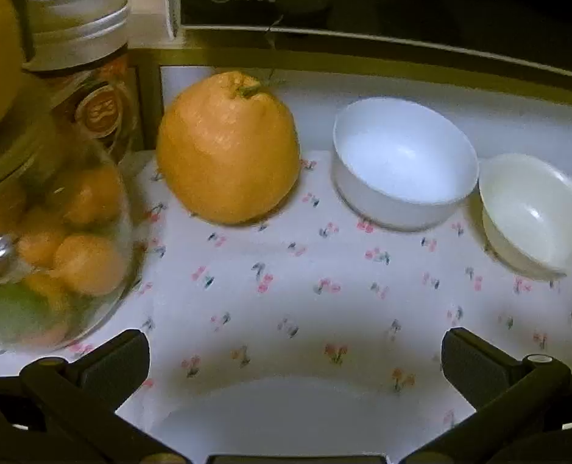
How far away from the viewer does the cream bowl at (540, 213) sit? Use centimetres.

33.9

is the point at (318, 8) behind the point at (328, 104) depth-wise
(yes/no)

No

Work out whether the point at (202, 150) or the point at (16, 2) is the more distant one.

point at (202, 150)

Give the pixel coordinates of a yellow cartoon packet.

Not visible

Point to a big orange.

(229, 149)

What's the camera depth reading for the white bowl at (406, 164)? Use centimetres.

35.5

